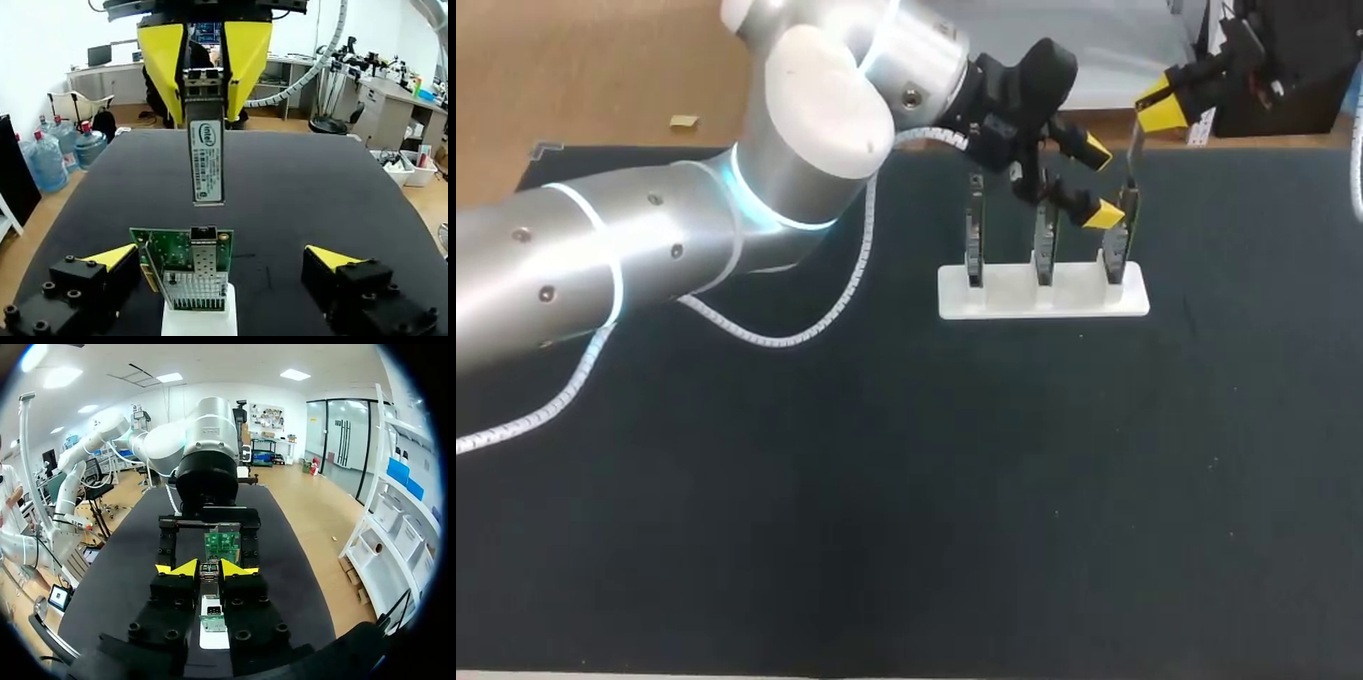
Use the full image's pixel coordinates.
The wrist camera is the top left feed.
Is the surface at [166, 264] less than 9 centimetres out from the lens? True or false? false
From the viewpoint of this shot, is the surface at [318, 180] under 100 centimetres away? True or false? true
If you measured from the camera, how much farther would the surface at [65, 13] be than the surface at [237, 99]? 153 centimetres
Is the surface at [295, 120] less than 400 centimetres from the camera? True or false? true
